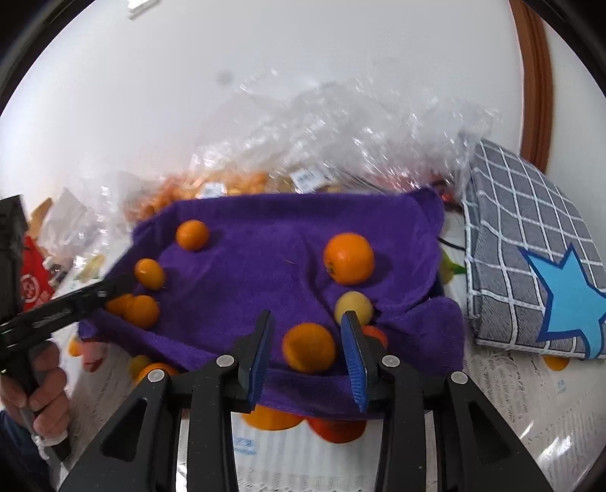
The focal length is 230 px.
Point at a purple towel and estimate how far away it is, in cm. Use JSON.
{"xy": [261, 257], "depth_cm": 23.7}
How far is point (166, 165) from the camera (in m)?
0.42
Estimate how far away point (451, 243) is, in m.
0.23
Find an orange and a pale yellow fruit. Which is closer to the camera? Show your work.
Orange: at (348, 253), depth ≈ 17.5 cm
Pale yellow fruit: at (352, 301), depth ≈ 15.5 cm
Compare the depths: 15.5 < 17.5
Closer: pale yellow fruit
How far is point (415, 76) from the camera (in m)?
0.29
